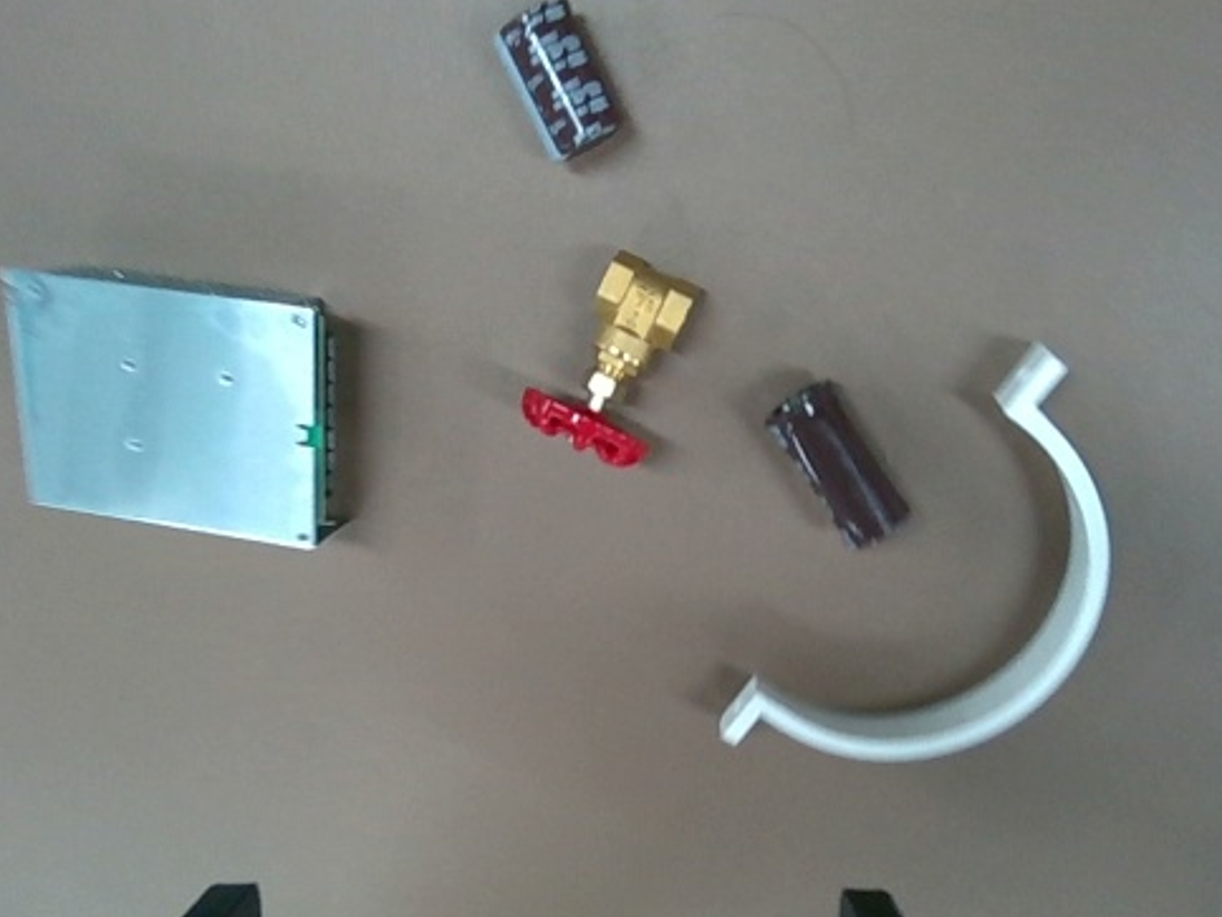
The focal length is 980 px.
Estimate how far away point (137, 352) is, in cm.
38.4
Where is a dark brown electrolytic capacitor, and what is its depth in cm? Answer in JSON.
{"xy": [814, 428], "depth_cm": 37.2}
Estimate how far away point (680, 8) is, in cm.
34.8
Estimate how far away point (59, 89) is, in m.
0.390
